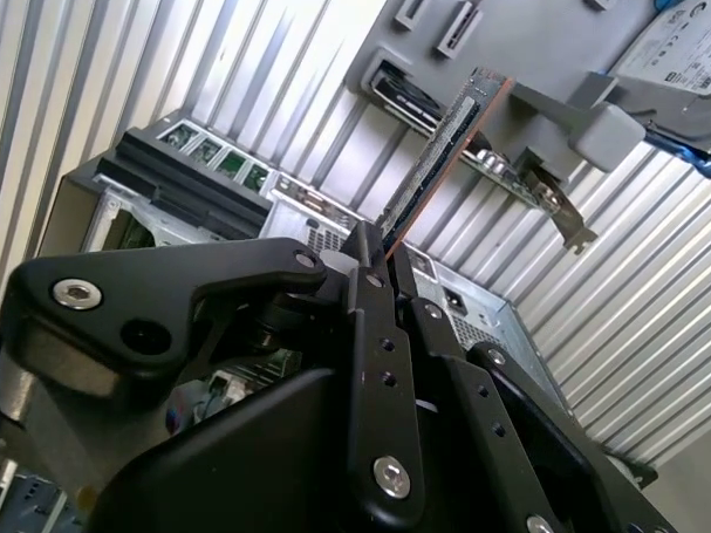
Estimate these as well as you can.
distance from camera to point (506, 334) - 42 cm
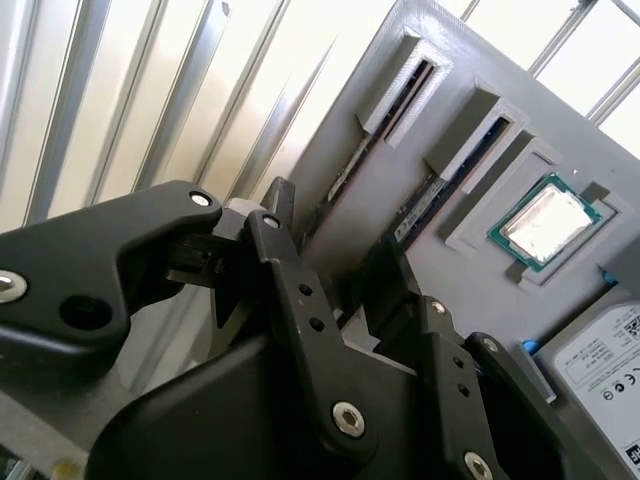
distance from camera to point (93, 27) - 15 cm
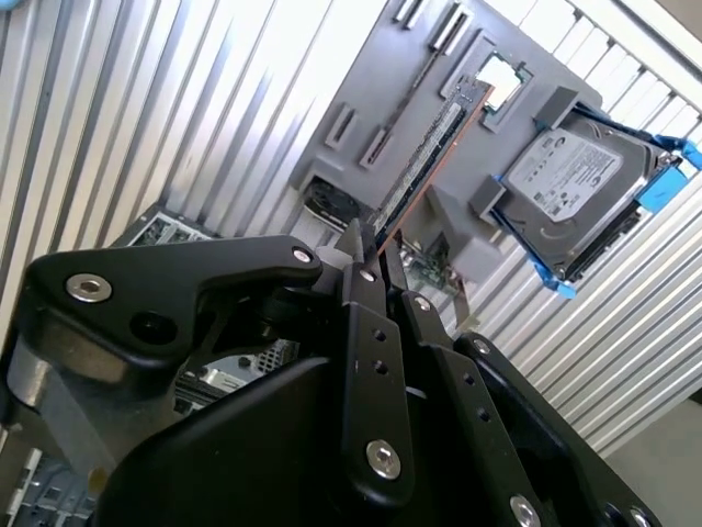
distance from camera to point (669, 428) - 114 cm
